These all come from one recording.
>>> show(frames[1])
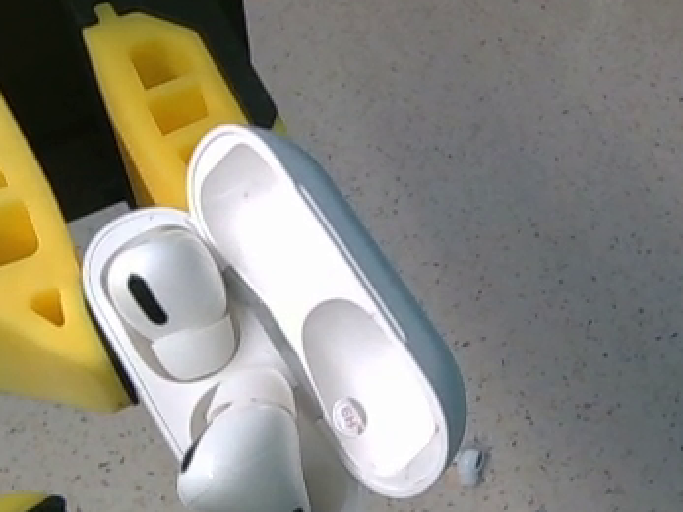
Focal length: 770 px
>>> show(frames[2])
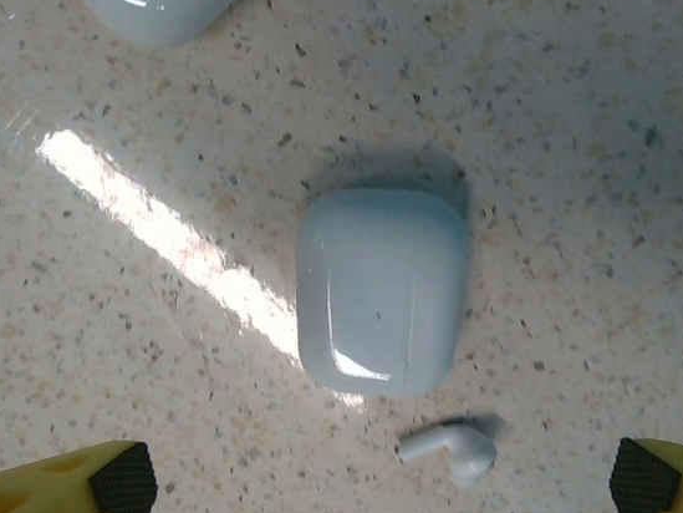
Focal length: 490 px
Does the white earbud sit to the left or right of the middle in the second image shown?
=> right
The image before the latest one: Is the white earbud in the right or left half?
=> left
